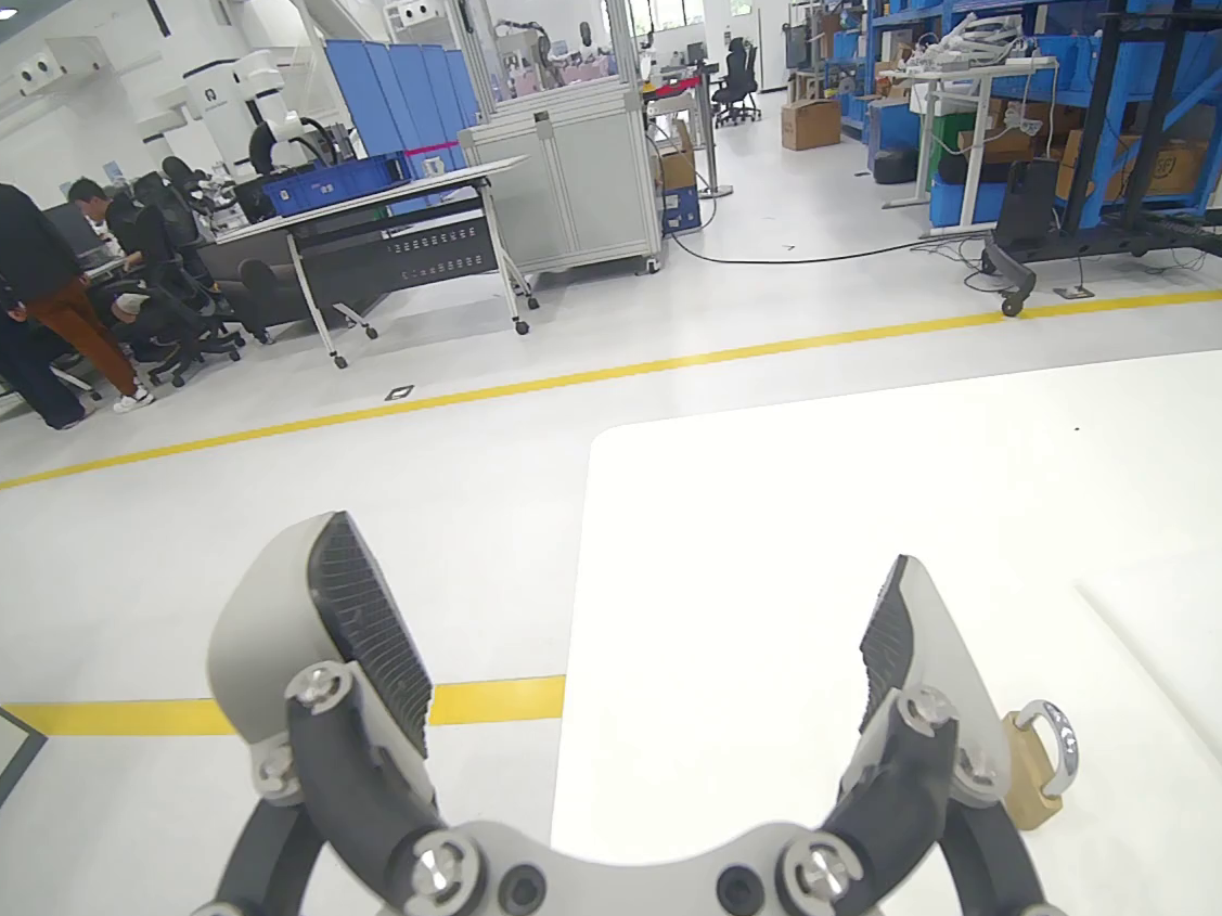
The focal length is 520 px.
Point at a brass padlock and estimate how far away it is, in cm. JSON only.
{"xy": [1038, 782], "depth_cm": 21.4}
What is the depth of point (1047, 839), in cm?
22.8
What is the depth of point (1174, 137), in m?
2.095
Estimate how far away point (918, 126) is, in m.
3.559
